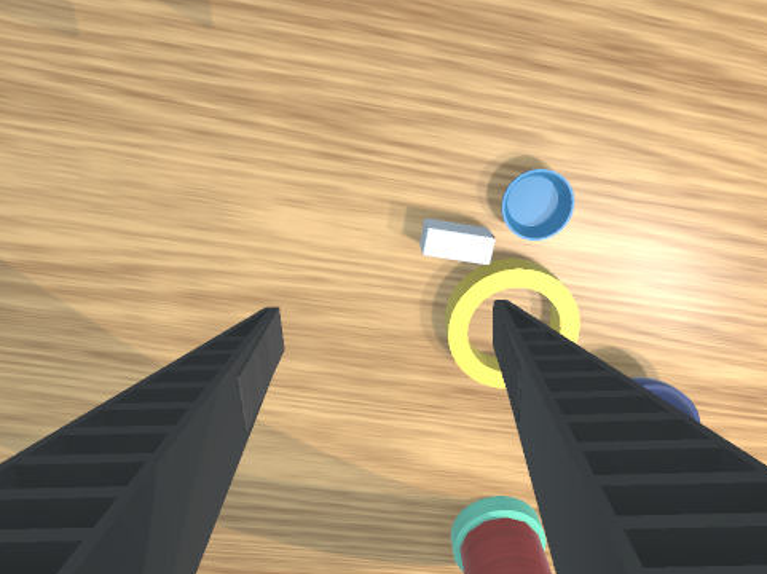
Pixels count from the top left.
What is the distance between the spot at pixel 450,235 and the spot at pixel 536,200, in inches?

3.0

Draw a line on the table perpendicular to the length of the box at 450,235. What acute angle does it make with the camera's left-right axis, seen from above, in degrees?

79

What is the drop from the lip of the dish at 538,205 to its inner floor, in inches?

0.6

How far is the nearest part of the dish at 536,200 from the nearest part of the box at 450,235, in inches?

0.5

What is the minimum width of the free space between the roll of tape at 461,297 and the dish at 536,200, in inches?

0.9

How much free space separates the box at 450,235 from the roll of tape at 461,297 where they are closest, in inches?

0.4

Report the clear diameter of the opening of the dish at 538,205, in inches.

2.0

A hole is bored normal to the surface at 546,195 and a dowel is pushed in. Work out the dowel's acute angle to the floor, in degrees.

90

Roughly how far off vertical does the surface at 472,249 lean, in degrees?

90

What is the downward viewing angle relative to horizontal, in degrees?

68

